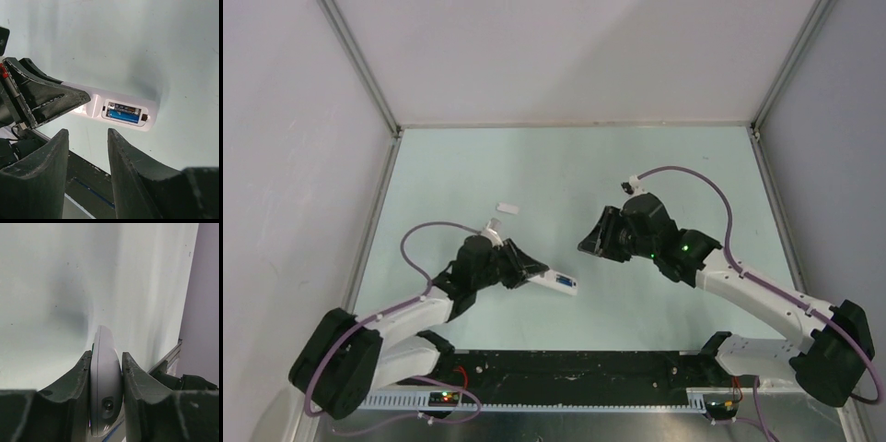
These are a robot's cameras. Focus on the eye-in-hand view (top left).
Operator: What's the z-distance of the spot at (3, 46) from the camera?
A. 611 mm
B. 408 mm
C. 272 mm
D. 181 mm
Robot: C
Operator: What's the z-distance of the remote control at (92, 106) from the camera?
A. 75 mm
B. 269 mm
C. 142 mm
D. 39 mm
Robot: B
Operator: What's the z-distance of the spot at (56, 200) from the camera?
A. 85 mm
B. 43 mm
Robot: A
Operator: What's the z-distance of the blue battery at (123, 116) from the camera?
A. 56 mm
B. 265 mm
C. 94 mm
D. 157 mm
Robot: B
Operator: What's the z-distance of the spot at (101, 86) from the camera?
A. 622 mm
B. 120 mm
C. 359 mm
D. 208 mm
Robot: C
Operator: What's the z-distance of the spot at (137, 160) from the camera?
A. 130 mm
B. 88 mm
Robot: B
